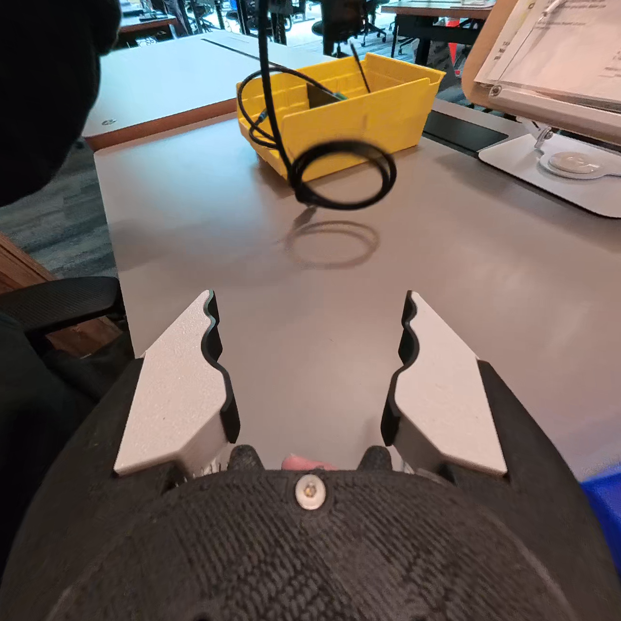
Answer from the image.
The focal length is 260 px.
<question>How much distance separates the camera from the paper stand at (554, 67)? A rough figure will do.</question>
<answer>Depth: 0.30 meters.</answer>
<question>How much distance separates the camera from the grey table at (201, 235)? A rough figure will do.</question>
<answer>Depth: 0.37 meters.</answer>
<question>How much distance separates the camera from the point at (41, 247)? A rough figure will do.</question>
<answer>Depth: 1.62 meters.</answer>
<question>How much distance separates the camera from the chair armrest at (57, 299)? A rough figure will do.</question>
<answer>Depth: 0.36 meters.</answer>
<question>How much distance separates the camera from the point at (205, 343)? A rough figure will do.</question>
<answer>Depth: 0.09 meters.</answer>
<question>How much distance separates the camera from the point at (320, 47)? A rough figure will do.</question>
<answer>Depth: 3.97 meters.</answer>
